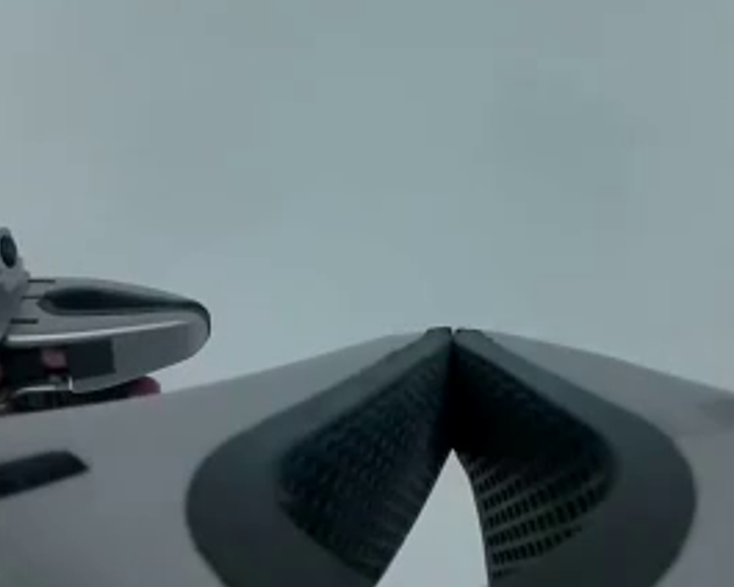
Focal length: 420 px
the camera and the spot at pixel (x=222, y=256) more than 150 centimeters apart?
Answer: No.
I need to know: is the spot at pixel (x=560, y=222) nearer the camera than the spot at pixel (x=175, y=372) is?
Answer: Yes.
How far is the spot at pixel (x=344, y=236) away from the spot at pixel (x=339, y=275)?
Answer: 5.9 centimeters.
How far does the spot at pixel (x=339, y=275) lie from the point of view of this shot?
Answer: 65.3 centimeters.
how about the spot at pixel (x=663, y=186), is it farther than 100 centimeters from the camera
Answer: No.
